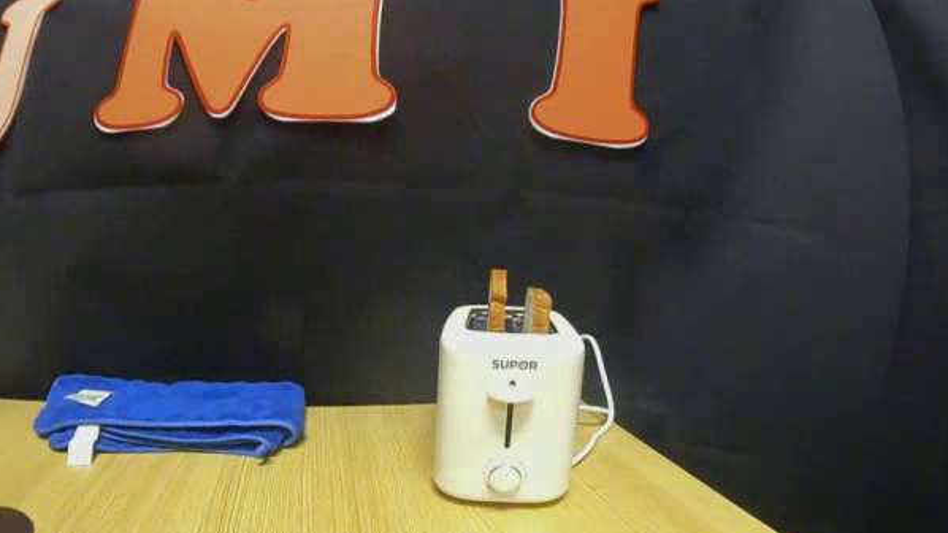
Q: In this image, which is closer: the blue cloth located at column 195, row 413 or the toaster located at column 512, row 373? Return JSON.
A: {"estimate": "toaster"}
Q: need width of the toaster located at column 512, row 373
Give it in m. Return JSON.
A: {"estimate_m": 0.123}
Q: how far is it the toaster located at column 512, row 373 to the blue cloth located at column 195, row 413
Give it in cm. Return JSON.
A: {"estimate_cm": 39.5}
